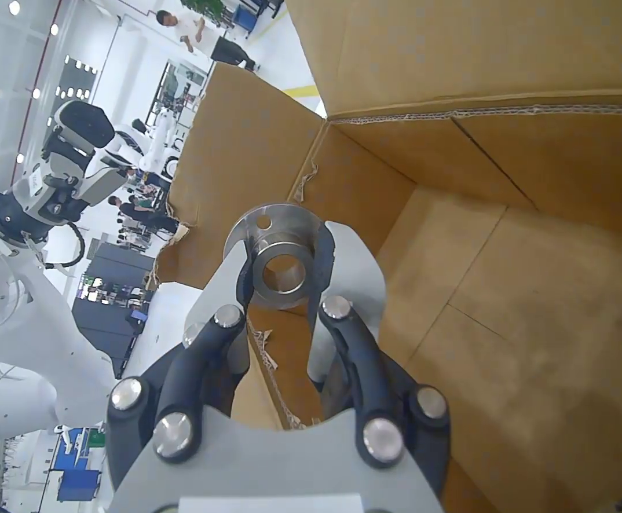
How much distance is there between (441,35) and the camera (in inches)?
5.38

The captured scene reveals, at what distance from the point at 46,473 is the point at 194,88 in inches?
277.74

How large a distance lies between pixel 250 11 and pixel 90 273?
17.694ft

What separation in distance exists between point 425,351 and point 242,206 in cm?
24.3

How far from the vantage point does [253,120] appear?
0.262 meters

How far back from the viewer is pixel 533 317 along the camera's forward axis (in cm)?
22.9

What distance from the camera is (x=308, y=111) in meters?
0.280

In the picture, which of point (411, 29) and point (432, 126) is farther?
point (432, 126)

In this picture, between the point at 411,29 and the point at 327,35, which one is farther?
the point at 327,35

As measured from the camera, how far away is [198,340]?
0.256 ft

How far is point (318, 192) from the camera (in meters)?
0.312

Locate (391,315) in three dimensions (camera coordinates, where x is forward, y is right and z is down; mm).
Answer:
(340, 93, 71)

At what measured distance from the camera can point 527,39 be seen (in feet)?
0.352

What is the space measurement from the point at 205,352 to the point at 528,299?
263 millimetres

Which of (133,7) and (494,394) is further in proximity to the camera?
(133,7)

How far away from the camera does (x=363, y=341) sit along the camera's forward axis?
0.080 metres

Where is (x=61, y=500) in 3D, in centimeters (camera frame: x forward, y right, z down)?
(337.3, -352.5, 350.6)

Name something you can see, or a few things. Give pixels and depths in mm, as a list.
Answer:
- metal flange (290, 224): 132 mm
